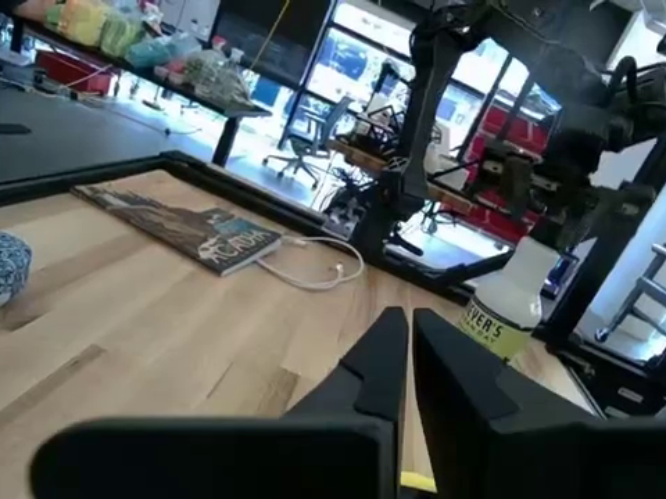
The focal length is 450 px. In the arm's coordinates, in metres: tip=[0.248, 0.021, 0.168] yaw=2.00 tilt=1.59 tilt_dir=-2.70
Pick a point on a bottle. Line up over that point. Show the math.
Bottle: at (501, 318)
Spot straight below the gripper: below the image
Offset right in the image ≈ 0.158 m
Offset up in the image ≈ 0.281 m
Image right, in the arm's axes = (cos(yaw), sin(yaw)) = (cos(2.00), sin(2.00)) = (-0.416, 0.909)
Image up, in the arm's axes = (-sin(yaw), cos(yaw)) = (-0.909, -0.416)
Move = offset right × image right + offset up × image up = 0.158 × (-0.416, 0.909) + 0.281 × (-0.909, -0.416) = (-0.321, 0.027) m
New position = tip + move = (0.248, 0.021) + (-0.321, 0.027) = (-0.073, 0.048) m
Length of the move = √((-0.321)² + 0.027²) = 0.322 m
Already lined up (within 0.02 m)? 0.322 ≥ 0.02, so no
